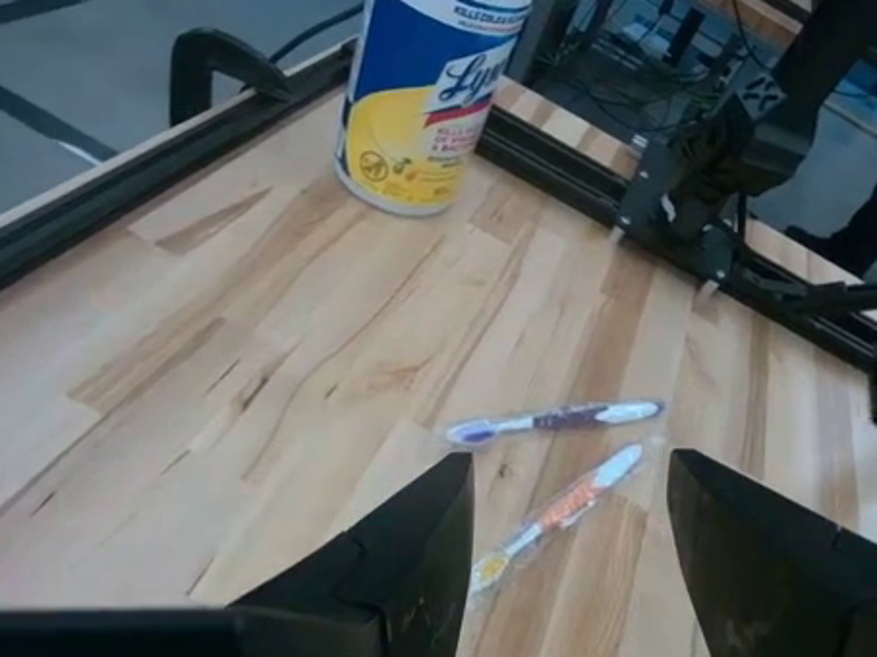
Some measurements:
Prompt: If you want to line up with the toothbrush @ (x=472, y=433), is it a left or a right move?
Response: Left.

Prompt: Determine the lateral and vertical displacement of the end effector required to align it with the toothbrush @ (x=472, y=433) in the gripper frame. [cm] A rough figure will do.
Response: Left: 4 cm, down: 13 cm.

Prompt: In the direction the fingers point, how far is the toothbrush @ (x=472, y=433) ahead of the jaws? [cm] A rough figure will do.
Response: 27 cm.

